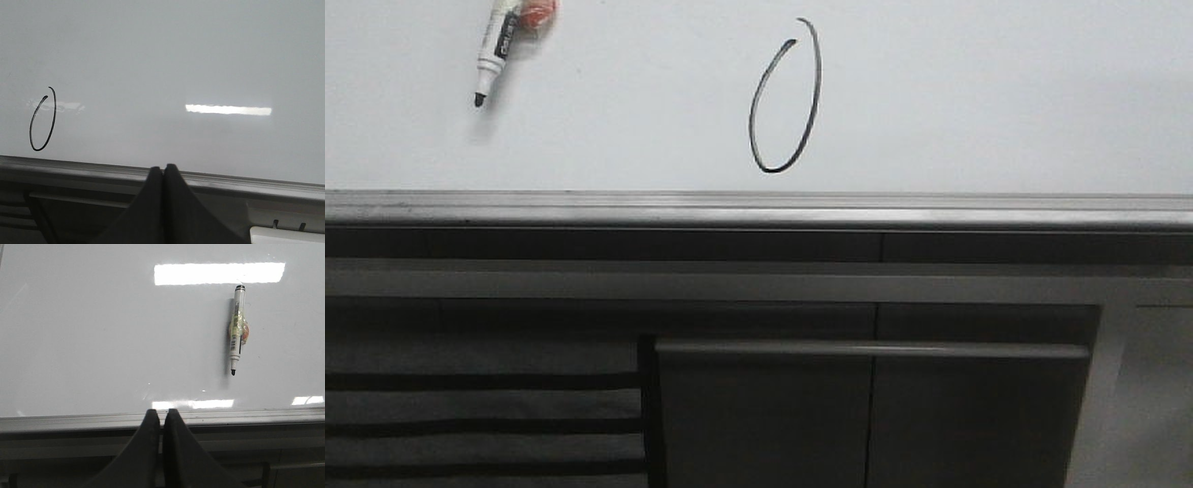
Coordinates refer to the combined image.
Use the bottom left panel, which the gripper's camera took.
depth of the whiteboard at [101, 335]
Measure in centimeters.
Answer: 35.5 centimeters.
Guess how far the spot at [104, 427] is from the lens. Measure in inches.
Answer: 12.5 inches.
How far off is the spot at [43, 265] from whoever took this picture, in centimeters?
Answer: 37.7 centimeters.
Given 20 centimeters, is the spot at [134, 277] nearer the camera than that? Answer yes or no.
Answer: No.
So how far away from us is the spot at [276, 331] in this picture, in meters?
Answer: 0.380 meters.
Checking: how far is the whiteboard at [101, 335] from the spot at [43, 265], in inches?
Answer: 5.6 inches.
